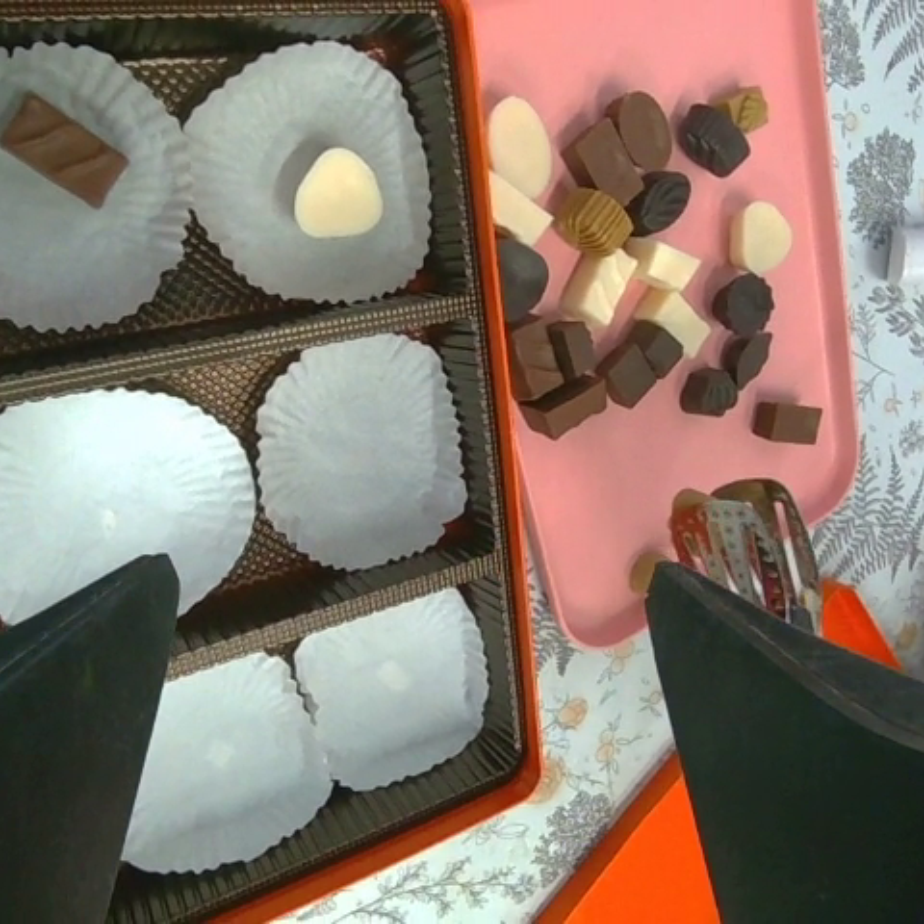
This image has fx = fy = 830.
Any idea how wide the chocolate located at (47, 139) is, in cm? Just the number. 2.0
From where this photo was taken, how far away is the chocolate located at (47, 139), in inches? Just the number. 10.1
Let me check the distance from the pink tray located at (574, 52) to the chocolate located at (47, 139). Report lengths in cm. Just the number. 21.8
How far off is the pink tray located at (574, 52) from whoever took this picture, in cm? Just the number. 35.2
